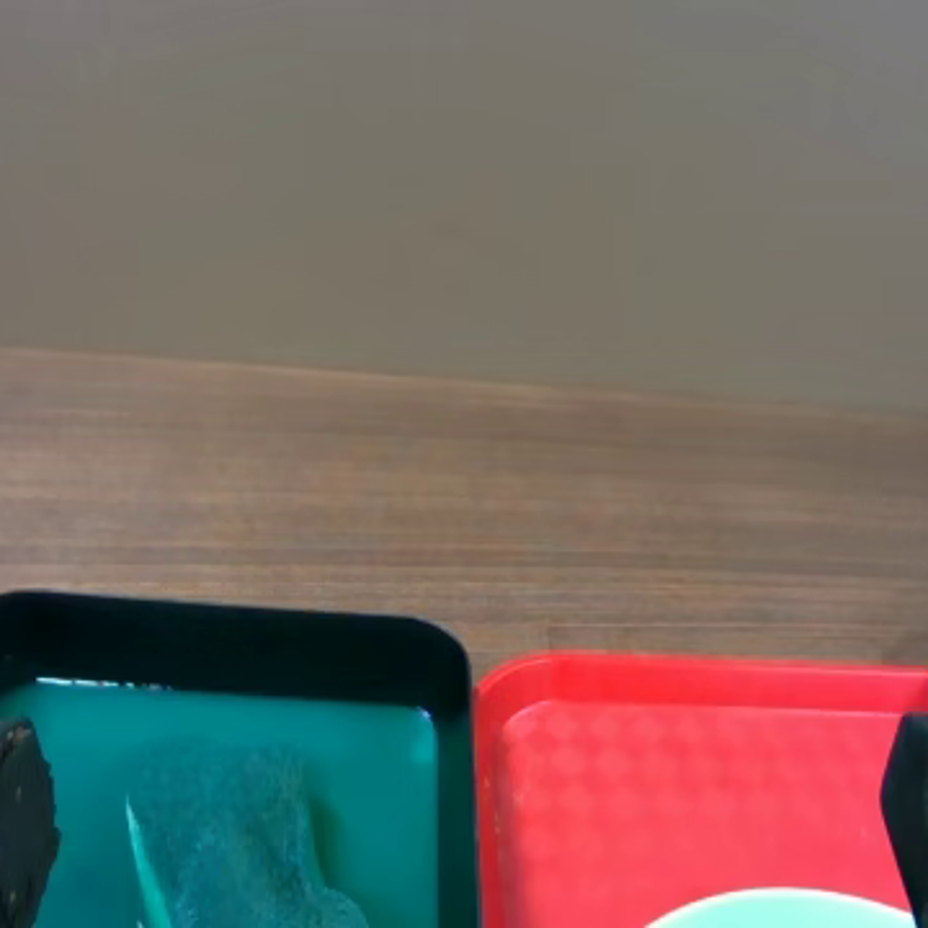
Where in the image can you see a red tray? (728, 772)
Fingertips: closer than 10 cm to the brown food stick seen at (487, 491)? I can't find the brown food stick in this picture.
